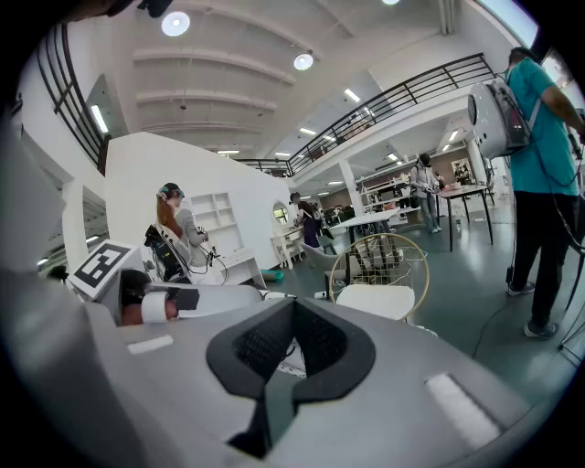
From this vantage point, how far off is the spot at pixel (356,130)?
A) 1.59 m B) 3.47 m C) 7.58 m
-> B
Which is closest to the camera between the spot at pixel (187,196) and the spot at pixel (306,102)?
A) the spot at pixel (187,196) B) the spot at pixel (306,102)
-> A
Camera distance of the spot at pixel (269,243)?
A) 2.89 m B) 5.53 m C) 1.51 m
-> A
